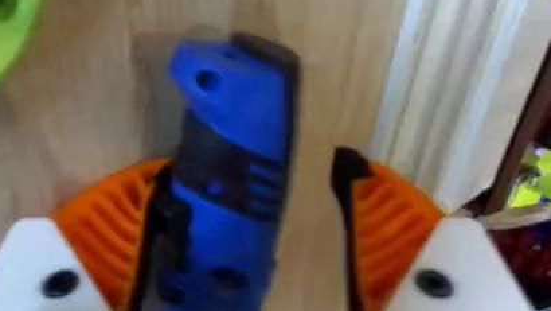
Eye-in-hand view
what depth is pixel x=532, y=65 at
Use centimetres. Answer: Around 37.1 cm.
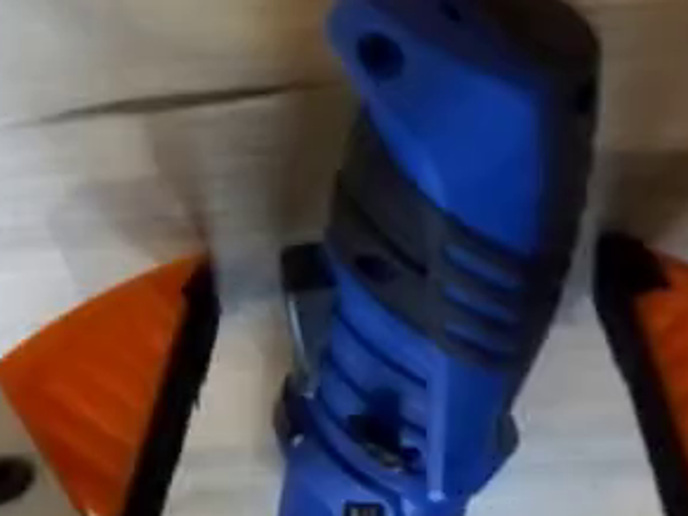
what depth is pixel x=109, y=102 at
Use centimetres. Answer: Around 17.9 cm.
